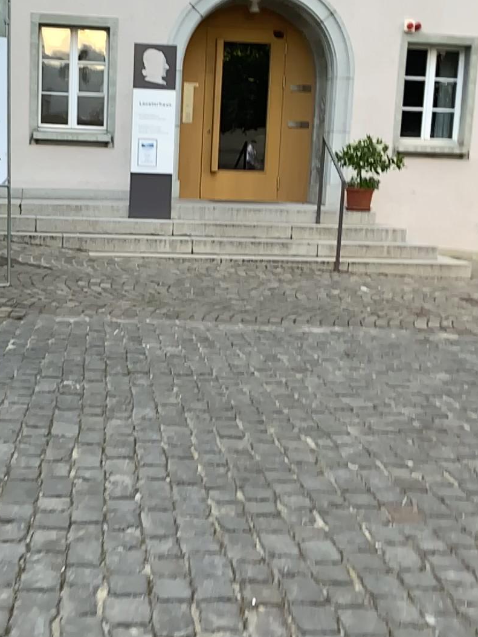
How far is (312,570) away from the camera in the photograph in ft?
9.75

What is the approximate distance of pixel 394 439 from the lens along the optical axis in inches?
178

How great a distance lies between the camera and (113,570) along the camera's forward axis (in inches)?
110

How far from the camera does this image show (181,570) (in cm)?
285

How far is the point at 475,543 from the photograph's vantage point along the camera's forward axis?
3.36m

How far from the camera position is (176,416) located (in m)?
4.44

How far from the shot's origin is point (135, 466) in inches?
146

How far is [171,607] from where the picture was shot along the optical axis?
2620 mm

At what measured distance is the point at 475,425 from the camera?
16.2 feet
